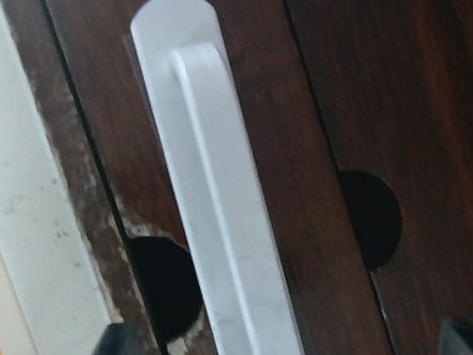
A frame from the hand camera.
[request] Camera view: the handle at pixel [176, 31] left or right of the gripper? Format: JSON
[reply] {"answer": "left"}
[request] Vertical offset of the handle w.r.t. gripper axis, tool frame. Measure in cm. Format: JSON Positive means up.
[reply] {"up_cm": 8.3}
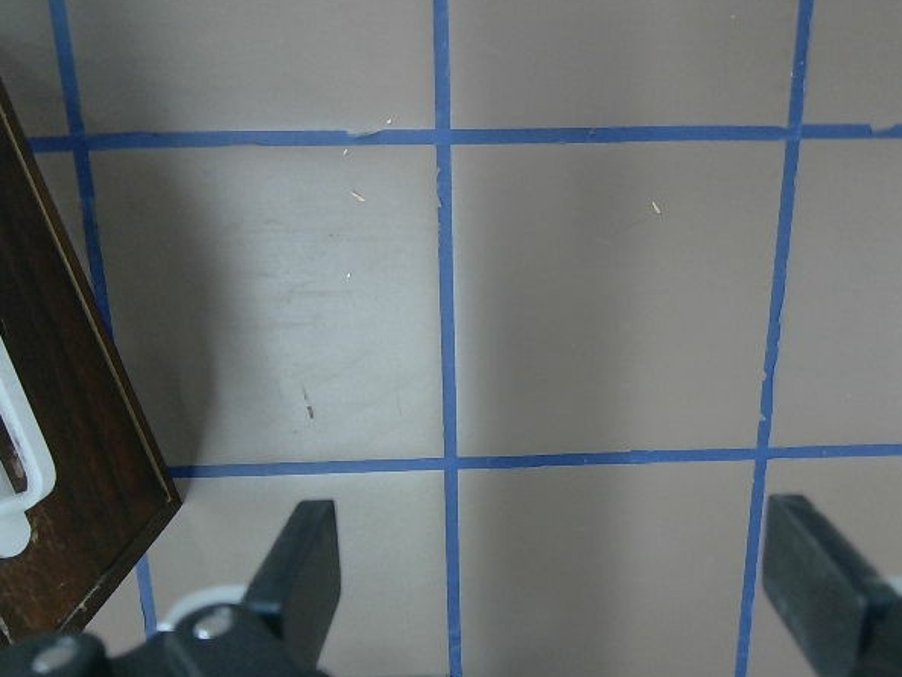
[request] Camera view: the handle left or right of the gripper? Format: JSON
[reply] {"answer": "left"}
